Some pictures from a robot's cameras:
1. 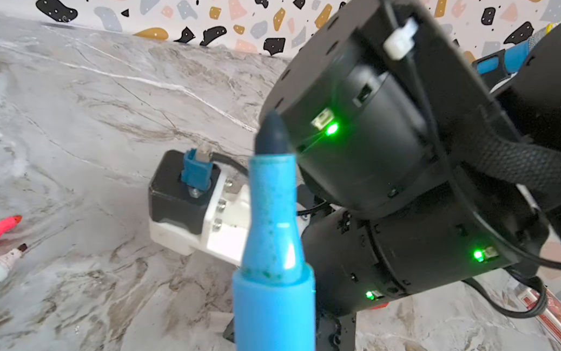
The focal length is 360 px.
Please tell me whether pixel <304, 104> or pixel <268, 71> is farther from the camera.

Pixel <268, 71>.

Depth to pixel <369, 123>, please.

12.8 cm.

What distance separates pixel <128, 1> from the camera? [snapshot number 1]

58.6 cm.

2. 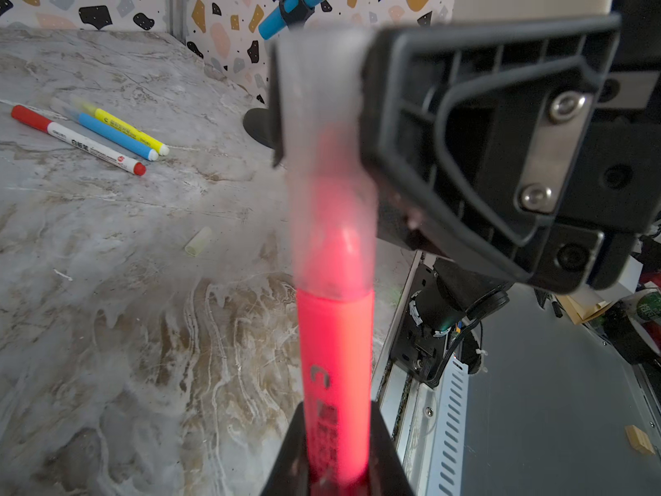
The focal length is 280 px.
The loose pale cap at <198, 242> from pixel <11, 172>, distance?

19.0 cm.

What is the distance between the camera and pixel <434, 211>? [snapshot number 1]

15.8 cm.

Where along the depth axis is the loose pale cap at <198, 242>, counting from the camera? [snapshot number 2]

34.5 cm.

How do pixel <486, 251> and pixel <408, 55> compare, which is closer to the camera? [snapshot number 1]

Pixel <408, 55>.

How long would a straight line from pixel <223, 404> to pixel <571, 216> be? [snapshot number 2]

27.8 cm.

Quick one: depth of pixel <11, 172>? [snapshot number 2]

31.0 cm.

